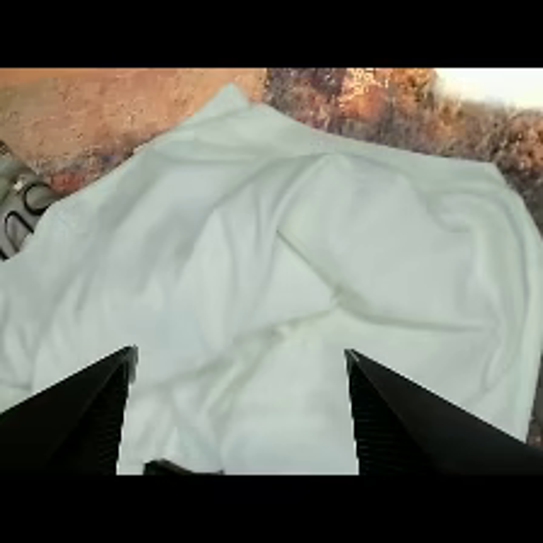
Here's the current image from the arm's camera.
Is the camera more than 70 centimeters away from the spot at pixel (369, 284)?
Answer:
No
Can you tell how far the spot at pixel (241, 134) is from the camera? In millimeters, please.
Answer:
407 millimeters
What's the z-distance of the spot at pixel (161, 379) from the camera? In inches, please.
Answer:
16.2 inches
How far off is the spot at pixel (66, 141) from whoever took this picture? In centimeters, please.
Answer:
44.5 centimeters
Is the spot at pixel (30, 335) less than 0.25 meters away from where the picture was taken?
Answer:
No
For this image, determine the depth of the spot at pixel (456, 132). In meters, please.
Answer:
0.363 meters
